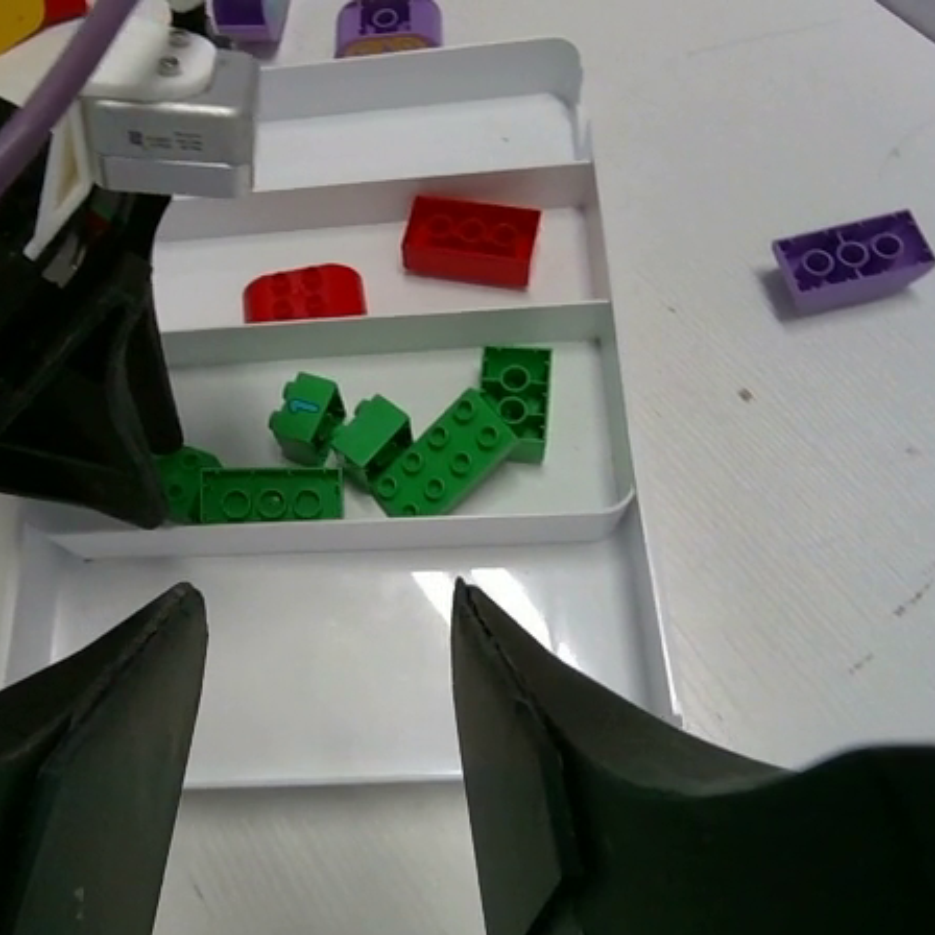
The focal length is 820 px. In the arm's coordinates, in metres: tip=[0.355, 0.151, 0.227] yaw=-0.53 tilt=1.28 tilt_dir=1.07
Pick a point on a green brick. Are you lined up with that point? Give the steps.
Green brick: at (238, 495)
Going straight down, the gripper lands at: (400, 741)
Offset right in the image ≈ -0.071 m
Offset up in the image ≈ 0.107 m
Image right, in the arm's axes = (cos(yaw), sin(yaw)) = (cos(-0.53), sin(-0.53)) = (0.863, -0.506)
Image up, in the arm's axes = (-sin(yaw), cos(yaw)) = (0.506, 0.863)
Move = offset right · image right + offset up · image up = -0.071 · (0.863, -0.506) + 0.107 · (0.506, 0.863) = (-0.007, 0.128) m
Goal = tip + move = (0.355, 0.151) + (-0.007, 0.128) = (0.348, 0.279) m
Length of the move = √((-0.007)² + 0.128²) = 0.128 m
Lined up (within 0.02 m)? 0.128 ≥ 0.02, so no
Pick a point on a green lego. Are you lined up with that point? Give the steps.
Green lego: at (470, 439)
Going straight down, the gripper lands at: (400, 741)
Offset right in the image ≈ 0.034 m
Offset up in the image ≈ 0.122 m
Image right, in the arm's axes = (cos(yaw), sin(yaw)) = (cos(-0.53), sin(-0.53)) = (0.863, -0.506)
Image up, in the arm's axes = (-sin(yaw), cos(yaw)) = (0.506, 0.863)
Move = offset right · image right + offset up · image up = 0.034 · (0.863, -0.506) + 0.122 · (0.506, 0.863) = (0.091, 0.088) m
Goal = tip + move = (0.355, 0.151) + (0.091, 0.088) = (0.446, 0.239) m
Length of the move = √(0.091² + 0.088²) = 0.127 m
Lined up (within 0.02 m)? 0.127 ≥ 0.02, so no
